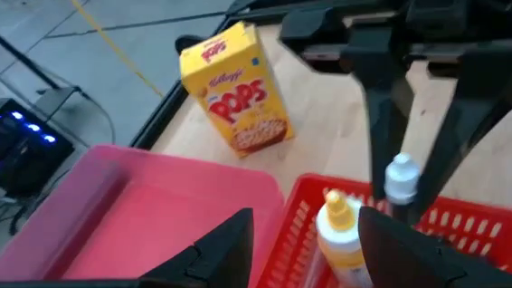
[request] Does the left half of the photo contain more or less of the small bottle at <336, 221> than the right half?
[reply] less
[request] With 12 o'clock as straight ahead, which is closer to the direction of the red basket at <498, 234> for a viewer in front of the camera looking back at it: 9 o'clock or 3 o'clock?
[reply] 9 o'clock
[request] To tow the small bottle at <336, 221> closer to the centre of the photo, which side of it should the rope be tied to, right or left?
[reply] left
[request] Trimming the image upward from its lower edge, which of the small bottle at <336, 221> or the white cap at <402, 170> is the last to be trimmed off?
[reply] the white cap
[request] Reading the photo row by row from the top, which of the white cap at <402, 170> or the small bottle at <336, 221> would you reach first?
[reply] the white cap
